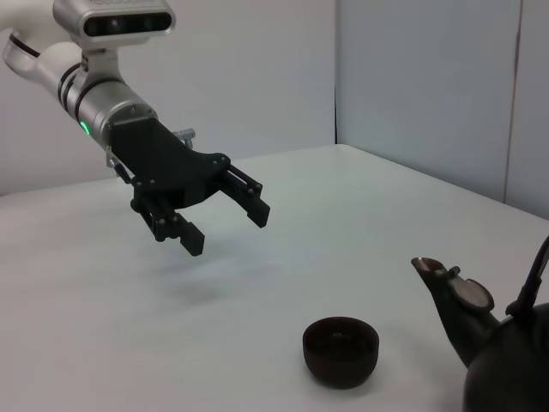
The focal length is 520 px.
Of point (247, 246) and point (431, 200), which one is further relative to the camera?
point (431, 200)

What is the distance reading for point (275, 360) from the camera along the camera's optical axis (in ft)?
1.239

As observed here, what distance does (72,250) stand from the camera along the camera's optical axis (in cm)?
57.7

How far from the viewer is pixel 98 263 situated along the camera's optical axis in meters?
0.543

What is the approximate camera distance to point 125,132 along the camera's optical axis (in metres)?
0.446

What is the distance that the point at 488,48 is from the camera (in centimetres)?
64.3

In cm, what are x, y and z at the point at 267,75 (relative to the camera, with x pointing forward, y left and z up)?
(89.6, 2.2, 22.6)

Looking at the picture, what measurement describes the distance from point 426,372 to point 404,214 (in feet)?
0.998

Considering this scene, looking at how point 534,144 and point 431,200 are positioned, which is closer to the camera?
point 534,144

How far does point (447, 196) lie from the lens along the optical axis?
2.255ft

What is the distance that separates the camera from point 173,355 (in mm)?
387

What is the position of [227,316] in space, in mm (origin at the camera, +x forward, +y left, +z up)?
(434, 44, -91)

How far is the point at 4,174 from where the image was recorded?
0.777m

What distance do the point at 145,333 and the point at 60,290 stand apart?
12.5 cm

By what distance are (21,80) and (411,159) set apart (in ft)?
1.937

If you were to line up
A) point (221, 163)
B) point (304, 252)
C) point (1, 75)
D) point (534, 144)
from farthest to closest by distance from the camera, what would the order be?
1. point (1, 75)
2. point (534, 144)
3. point (304, 252)
4. point (221, 163)

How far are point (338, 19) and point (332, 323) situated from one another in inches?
27.03

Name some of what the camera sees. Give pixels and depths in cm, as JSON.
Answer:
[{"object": "teacup", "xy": [340, 350], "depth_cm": 36.4}]
